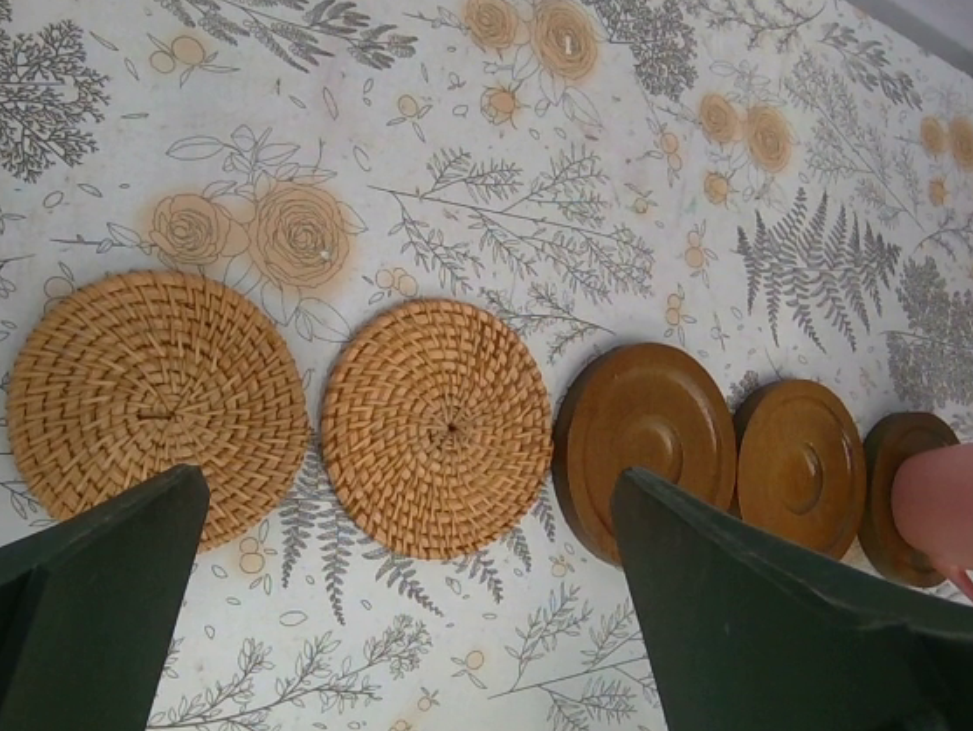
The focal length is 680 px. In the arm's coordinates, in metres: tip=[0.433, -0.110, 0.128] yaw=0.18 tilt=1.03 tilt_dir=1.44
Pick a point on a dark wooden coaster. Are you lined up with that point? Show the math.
Dark wooden coaster: pixel (898, 438)
Spot straight below the gripper: (272, 469)
Offset right in the picture ≈ 0.382 m
Offset up in the picture ≈ 0.014 m
Picture right, in the arm's axes = (cos(yaw), sin(yaw)) = (cos(0.18), sin(0.18)) = (0.984, 0.179)
Picture up, in the arm's axes = (-sin(yaw), cos(yaw)) = (-0.179, 0.984)
Move = offset right × picture right + offset up × picture up = 0.382 × (0.984, 0.179) + 0.014 × (-0.179, 0.984) = (0.373, 0.082) m
New position = tip + move = (0.433, -0.110) + (0.373, 0.082) = (0.806, -0.028) m
Distance to move = √(0.373² + 0.082²) = 0.382 m
Lined up (within 0.02 m)? 0.382 ≥ 0.02, so no
